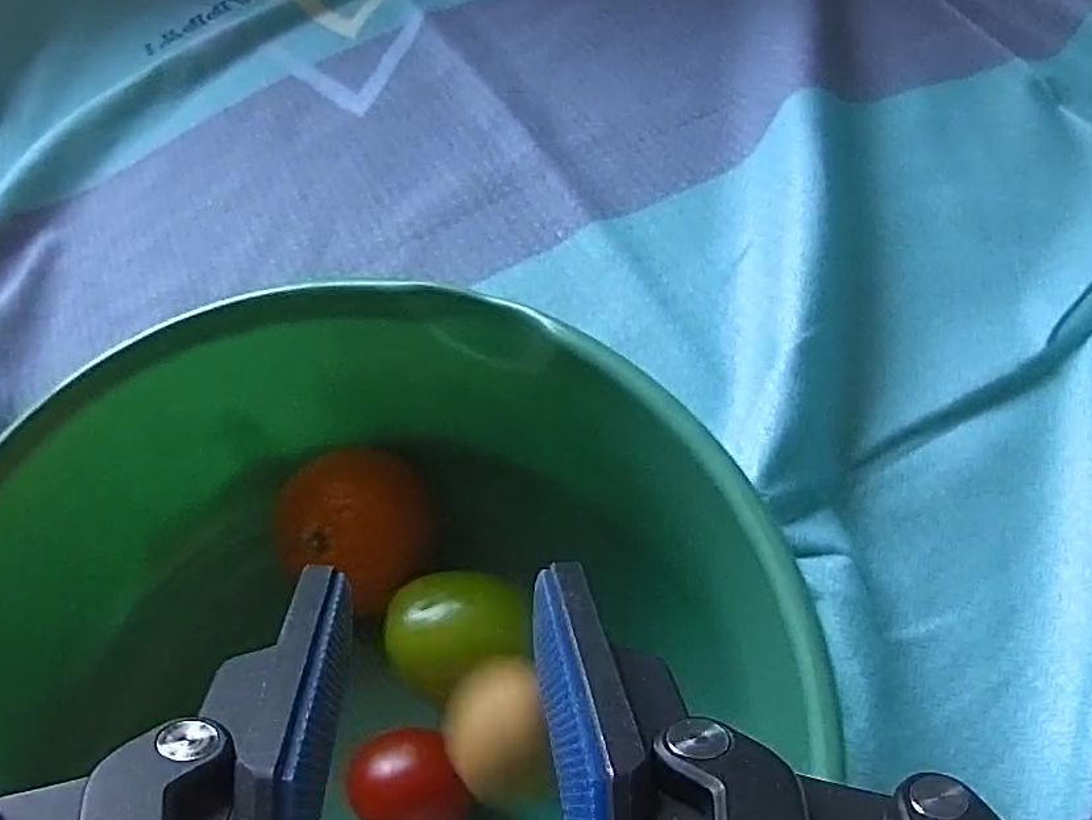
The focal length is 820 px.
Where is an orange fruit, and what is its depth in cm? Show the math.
Pixel: (354, 512)
Edge pixels: (286, 483), (424, 562)
Span in the image = sqrt((424 - 286)^2 + (562 - 483)^2) = 159 px
Real span: about 4.0 cm
Distance from the camera = focal length * real span / span in the image = 820 * 4.0 / 159 = 20.6 cm
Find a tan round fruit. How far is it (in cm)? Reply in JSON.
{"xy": [493, 727], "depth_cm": 15.6}
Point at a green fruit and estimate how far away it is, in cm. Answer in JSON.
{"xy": [456, 618], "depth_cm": 17.4}
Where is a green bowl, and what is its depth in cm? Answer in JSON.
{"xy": [69, 607], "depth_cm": 20.1}
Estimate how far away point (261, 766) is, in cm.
7.5
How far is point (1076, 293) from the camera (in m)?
0.21
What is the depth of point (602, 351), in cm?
14.6
